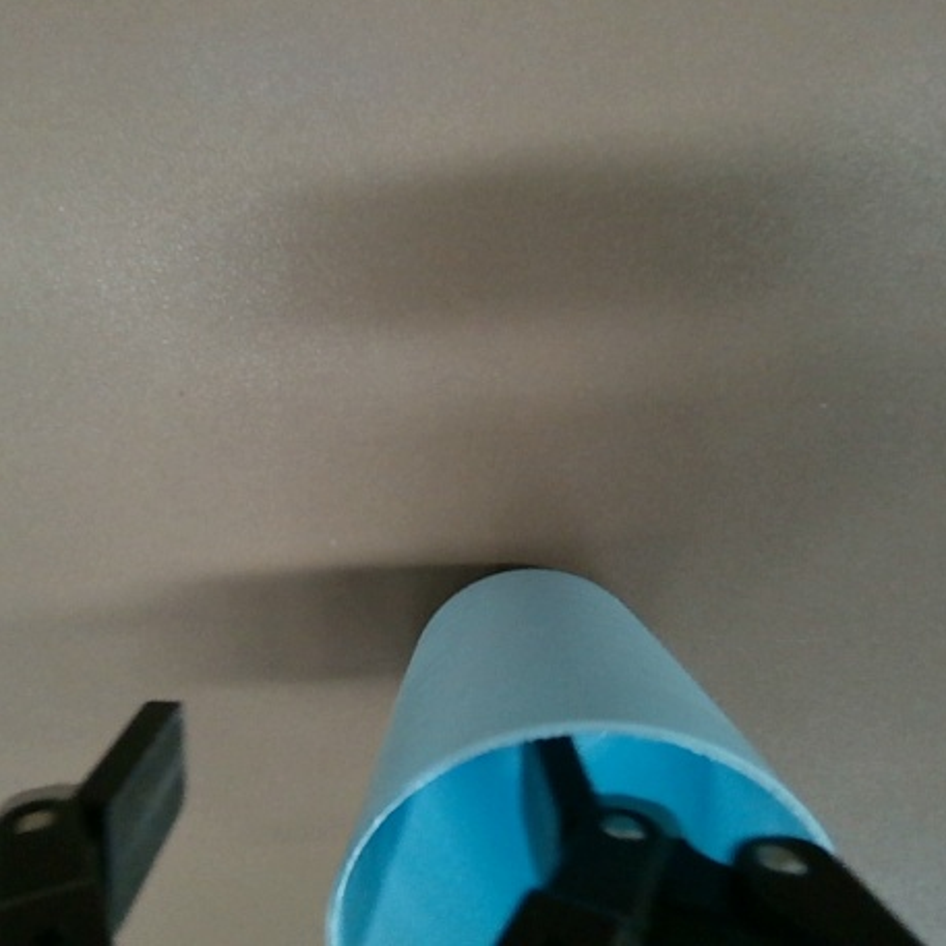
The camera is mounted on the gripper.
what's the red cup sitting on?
the cup is actually blue, and it's on a plain greyish-brown surface.
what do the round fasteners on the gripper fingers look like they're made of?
shiny metal
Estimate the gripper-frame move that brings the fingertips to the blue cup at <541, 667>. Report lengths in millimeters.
Right by 32 millimetres, then up by 33 millimetres, then back by 36 millimetres
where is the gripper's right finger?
its tip is inside the cup.
